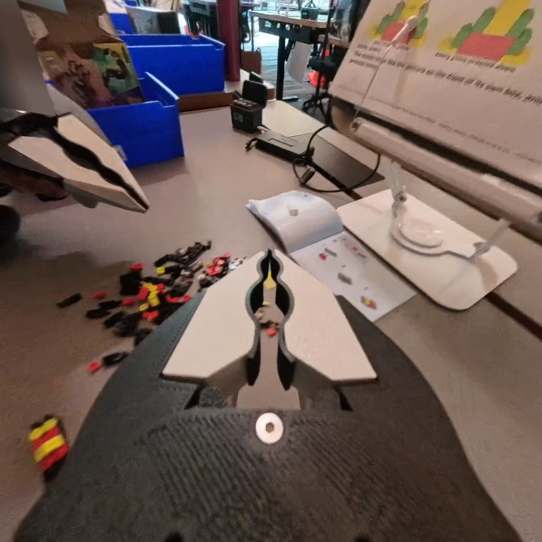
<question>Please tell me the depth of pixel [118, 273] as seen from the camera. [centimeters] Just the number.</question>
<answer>28.8</answer>
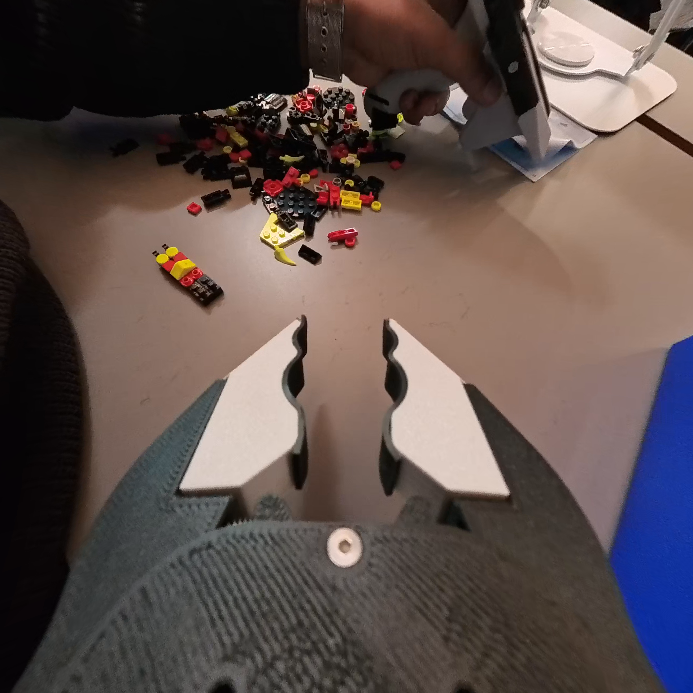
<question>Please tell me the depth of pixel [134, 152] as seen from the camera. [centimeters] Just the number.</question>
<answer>24.7</answer>
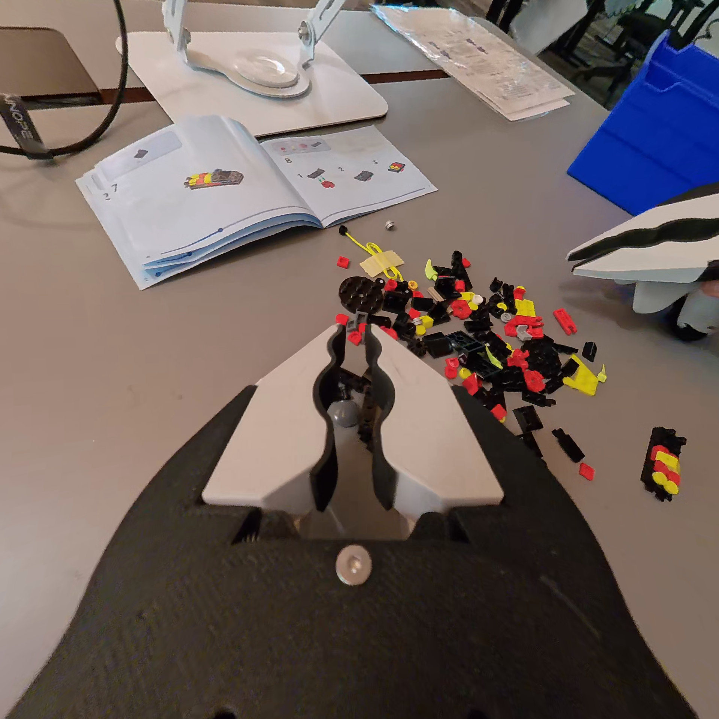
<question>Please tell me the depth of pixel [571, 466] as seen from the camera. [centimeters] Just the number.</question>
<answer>19.4</answer>
